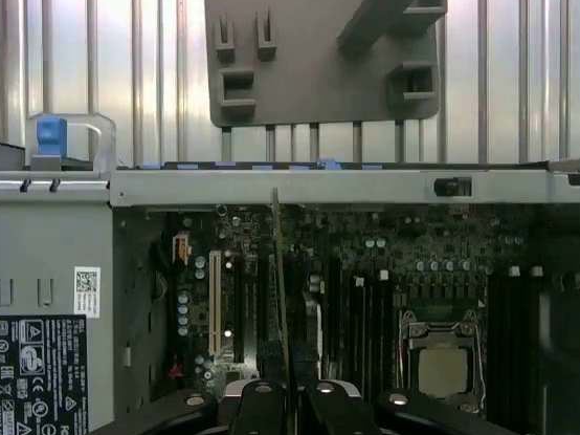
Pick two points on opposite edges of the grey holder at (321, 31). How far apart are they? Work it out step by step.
True size ≈ 20.3 cm
Edges: (207, 35), (433, 30)
Apparent size = √((433 - 207)² + (35 - 30)²) = 226 px
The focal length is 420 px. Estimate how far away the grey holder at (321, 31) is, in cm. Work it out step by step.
Depth = focal length × true size / apparent size = 420 × 20.3 / 226 = 37.7 cm
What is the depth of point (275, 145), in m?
0.38
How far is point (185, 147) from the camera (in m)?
0.37
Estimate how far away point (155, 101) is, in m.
0.37
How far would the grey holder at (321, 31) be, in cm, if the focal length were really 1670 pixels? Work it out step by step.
Depth = focal length × true size / apparent size = 1670 × 20.3 / 226 = 150.0 cm
